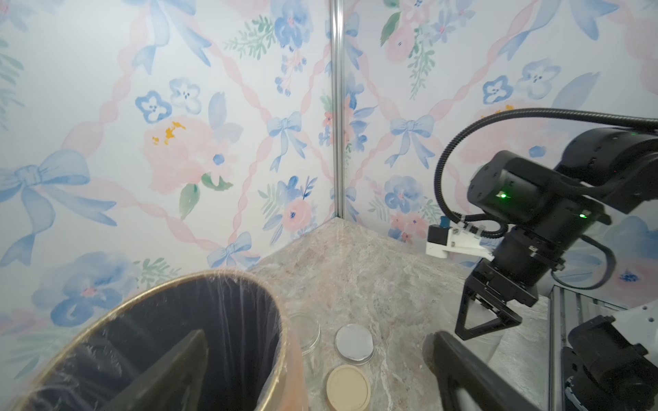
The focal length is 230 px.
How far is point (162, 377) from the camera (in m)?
0.064
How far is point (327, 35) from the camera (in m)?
0.779
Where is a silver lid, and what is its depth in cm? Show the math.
Position in the image: (355, 347)
Opposite edges: (335, 344), (373, 344)
Span in pixels = 373 − 335 = 38 px
Physical span ≈ 8.0 cm
Distance = focal length × physical span ÷ span in pixels = 230 × 8.0 ÷ 38 = 48.4 cm
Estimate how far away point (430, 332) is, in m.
0.506
